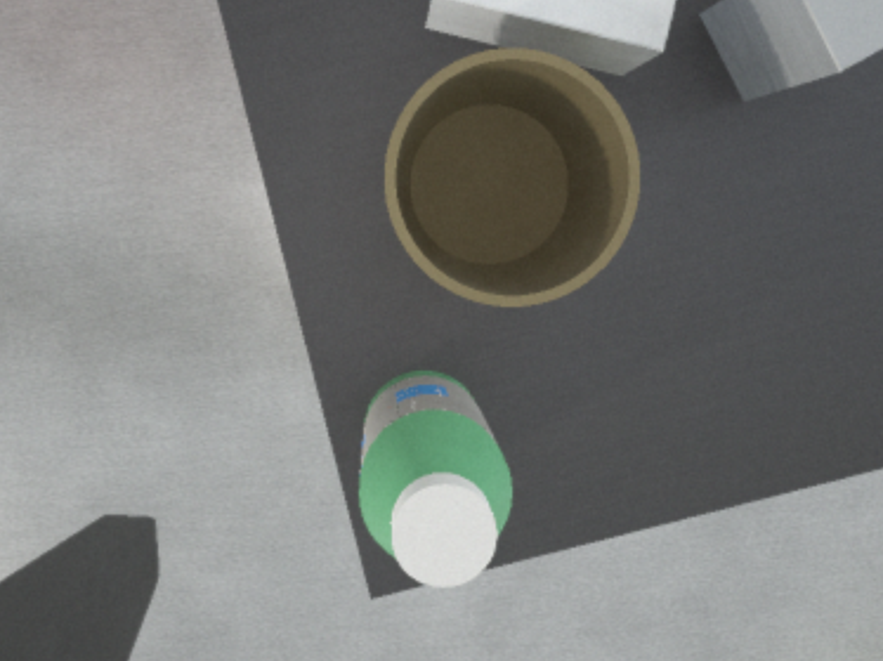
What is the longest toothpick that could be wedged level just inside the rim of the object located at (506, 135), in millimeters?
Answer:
81 mm
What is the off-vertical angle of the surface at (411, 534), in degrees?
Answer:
90 degrees
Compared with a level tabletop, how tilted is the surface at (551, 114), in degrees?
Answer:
80 degrees
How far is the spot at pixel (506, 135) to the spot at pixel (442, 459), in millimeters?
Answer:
165 mm
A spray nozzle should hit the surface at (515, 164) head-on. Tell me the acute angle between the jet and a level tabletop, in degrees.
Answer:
90 degrees
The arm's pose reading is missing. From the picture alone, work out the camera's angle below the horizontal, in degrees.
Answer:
83 degrees
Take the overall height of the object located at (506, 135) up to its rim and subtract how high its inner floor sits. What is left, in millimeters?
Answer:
77 mm
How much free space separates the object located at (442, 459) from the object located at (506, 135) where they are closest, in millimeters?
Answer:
38 mm
